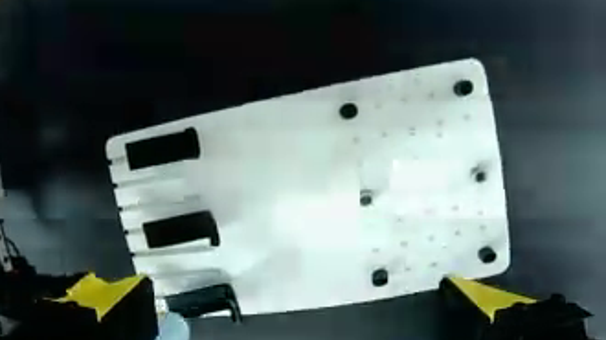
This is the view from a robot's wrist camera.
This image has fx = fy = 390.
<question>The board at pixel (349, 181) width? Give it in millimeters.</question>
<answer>158 mm, roughly.</answer>
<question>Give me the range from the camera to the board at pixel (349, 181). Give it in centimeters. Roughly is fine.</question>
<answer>The board at pixel (349, 181) sits about 27 cm away.</answer>
